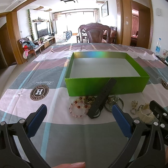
What's the additional depth of the point at <118, 41> compared with the black watch @ <101, 99>?
Answer: 1.886 metres.
So which is further, the checked cloth @ <66, 135> or the point at <103, 56>?
Answer: The point at <103, 56>.
From where this photo was taken, how far away is the charm @ <134, 106>?
Answer: 0.207 metres.
